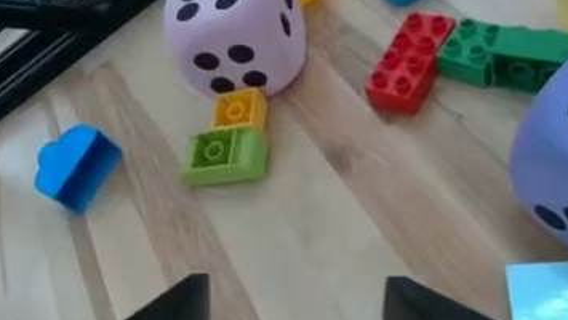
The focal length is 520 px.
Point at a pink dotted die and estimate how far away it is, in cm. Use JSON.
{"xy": [231, 20], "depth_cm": 32.3}
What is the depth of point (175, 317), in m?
0.082
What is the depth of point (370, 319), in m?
0.280
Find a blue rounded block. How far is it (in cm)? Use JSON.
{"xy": [76, 168], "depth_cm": 39.9}
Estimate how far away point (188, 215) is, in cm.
36.8
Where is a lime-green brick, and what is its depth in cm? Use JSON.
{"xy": [229, 156], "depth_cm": 34.5}
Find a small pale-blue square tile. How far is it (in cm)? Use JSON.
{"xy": [562, 298], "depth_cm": 23.1}
